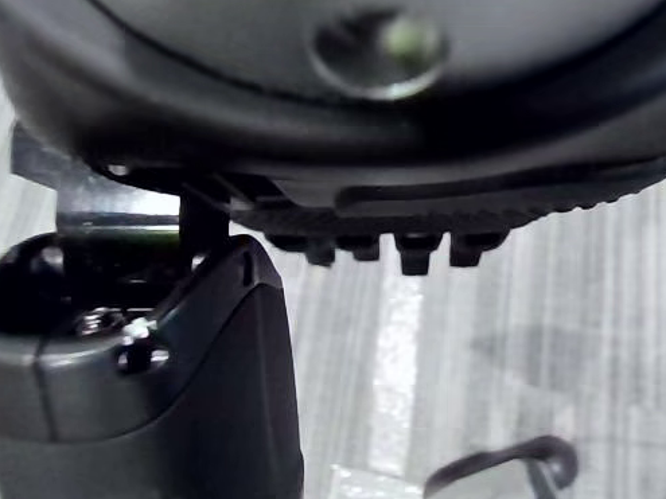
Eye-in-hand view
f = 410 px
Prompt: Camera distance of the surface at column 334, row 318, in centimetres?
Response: 58.7 cm

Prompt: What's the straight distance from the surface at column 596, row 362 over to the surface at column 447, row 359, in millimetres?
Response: 188 mm

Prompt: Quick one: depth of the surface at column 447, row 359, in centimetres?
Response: 54.1 cm

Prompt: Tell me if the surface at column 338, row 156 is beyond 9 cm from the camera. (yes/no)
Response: No

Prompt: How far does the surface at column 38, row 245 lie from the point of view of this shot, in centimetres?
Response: 6.2 cm

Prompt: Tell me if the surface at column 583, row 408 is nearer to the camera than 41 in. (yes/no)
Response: Yes

